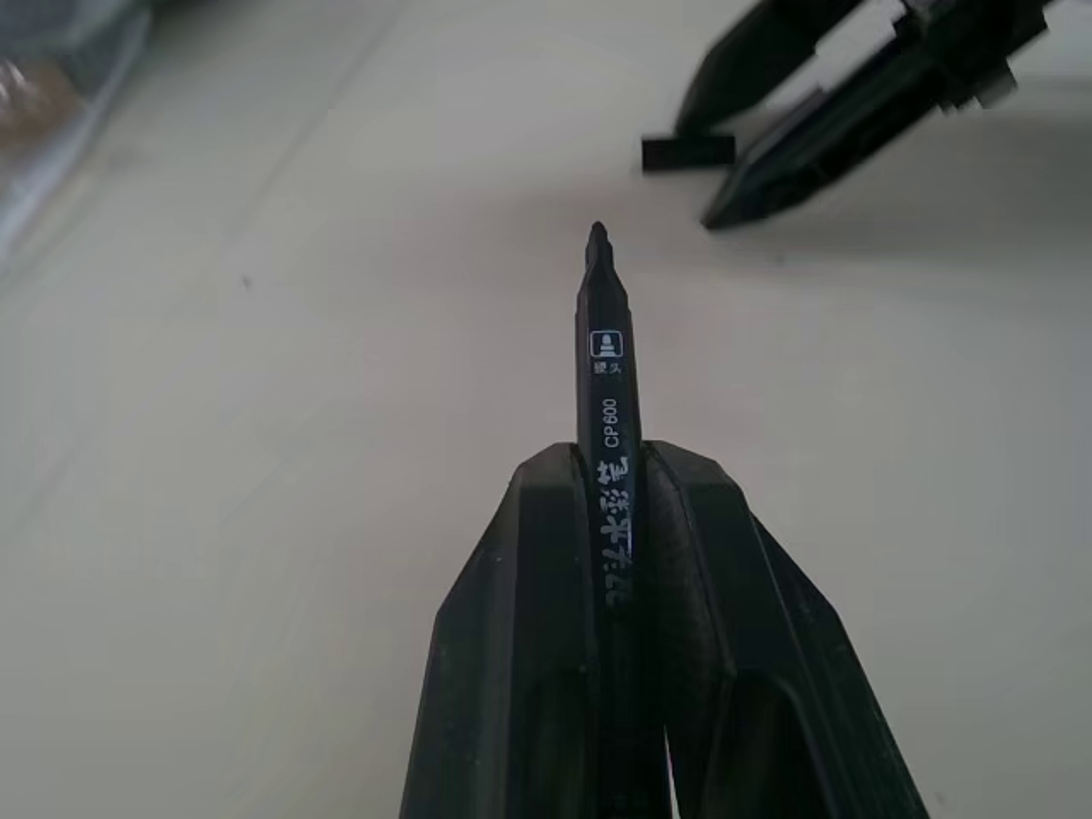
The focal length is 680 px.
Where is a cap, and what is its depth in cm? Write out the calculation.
Location: (686, 154)
Endpoints: (643, 155), (735, 149)
Size in the image = √((735 - 643)² + (155 - 149)²) = 92 px
True size ≈ 3.1 cm
Depth = focal length · true size / size in the image = 680 · 3.1 / 92 = 22.9 cm
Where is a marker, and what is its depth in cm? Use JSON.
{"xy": [609, 365], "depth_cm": 9.7}
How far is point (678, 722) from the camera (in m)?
0.07
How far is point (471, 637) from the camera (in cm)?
6.2
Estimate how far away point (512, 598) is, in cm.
6.2
